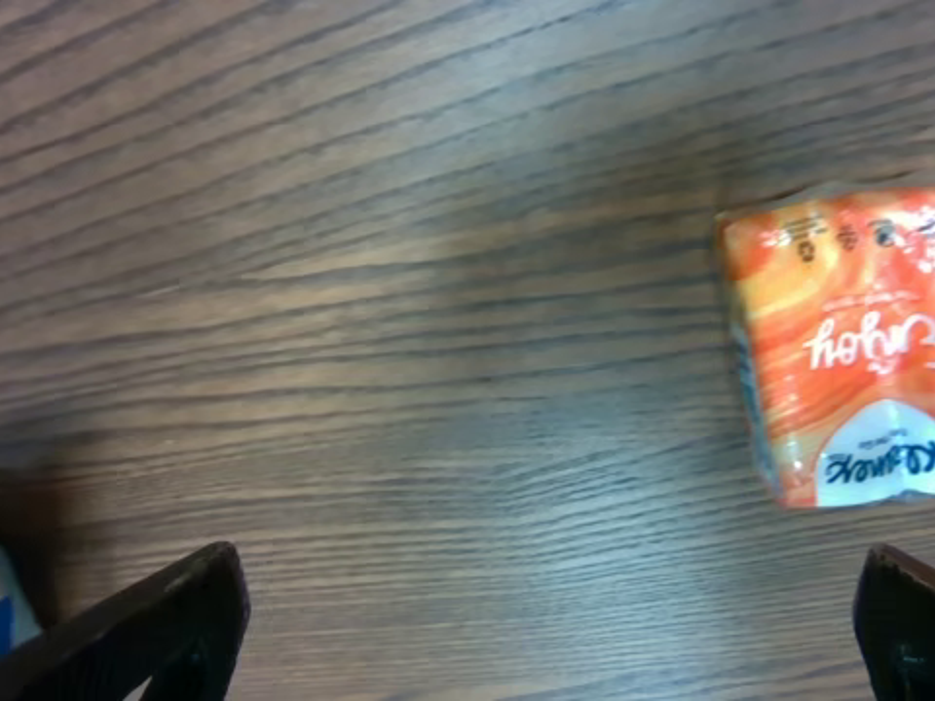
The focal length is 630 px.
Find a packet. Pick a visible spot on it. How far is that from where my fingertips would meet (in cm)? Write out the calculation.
Where the fingertips would meet: pixel (546, 580), depth ≈ 9.5 cm
Packet: pixel (850, 261), depth ≈ 13.5 cm
Forward = object depth - fingertip depth = 13.5 - 9.5 = 4.0 cm
Right of the fingertips ≈ 6.5 cm
Down from the fingertips ≈ -5.3 cm
Total distance = √(forward² + right² + down²) = √(4.0² + 6.5² + (-5.3)²) = 9.3 cm
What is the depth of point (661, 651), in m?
0.215
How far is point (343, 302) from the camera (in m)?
0.180
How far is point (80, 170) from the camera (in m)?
0.173
